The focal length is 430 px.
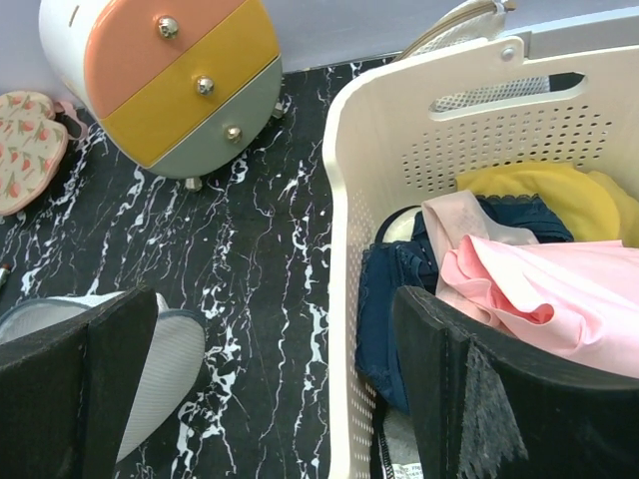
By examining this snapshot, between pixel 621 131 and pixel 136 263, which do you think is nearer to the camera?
pixel 621 131

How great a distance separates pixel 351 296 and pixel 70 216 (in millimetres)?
529

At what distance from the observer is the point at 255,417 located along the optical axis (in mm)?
421

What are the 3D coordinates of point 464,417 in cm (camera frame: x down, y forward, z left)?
(3.7, 9.1, -3.0)

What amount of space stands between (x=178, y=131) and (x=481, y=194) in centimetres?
33.7

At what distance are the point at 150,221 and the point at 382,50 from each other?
40.9 centimetres

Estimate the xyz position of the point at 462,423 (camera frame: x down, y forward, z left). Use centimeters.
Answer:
(3.9, 9.2, -3.0)

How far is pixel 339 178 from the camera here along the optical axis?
1.033 feet

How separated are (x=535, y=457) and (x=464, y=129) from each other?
347 millimetres

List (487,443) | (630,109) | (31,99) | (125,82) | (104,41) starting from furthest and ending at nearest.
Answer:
(31,99)
(125,82)
(104,41)
(630,109)
(487,443)

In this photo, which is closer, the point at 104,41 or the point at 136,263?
the point at 104,41

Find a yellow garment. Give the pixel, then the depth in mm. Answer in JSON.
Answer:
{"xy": [552, 195], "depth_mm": 391}

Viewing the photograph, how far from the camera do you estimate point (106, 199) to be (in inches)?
25.04

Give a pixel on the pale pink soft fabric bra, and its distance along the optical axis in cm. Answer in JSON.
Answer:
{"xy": [592, 303], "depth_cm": 25.9}

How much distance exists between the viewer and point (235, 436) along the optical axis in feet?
1.371

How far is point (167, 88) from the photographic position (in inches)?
17.99

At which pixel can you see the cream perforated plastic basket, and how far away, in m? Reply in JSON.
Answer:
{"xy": [342, 200], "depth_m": 0.321}

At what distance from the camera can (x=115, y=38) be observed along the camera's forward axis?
0.400 m

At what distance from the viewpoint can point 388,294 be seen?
0.352m

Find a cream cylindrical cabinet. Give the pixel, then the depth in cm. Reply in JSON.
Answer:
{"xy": [174, 80], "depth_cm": 45.8}

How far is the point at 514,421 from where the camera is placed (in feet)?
0.236
